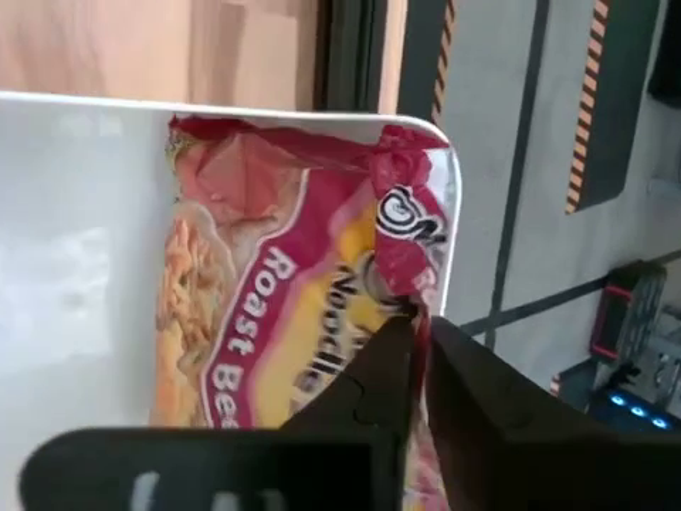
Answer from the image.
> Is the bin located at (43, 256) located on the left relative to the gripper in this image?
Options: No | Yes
Yes
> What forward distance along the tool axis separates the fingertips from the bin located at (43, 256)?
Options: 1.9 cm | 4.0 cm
4.0 cm
